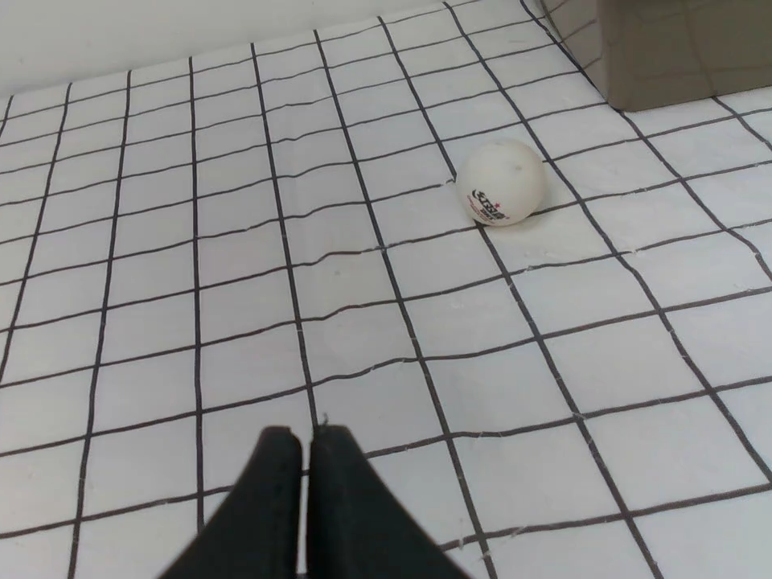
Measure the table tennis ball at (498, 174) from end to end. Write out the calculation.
Real size ≈ 3.7 cm
Endpoints: (488, 144), (514, 223)
Size in the image = √((514 - 488)² + (223 - 144)²) = 83 px
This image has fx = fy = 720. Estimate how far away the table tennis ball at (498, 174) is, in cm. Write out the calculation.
Depth = focal length × real size / size in the image = 720 × 3.7 / 83 = 32.1 cm
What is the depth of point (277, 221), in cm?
37.9
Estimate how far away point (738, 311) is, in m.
0.28
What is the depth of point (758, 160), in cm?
34.2
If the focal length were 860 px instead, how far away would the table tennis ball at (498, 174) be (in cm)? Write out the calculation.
Depth = focal length × real size / size in the image = 860 × 3.7 / 83 = 38.3 cm
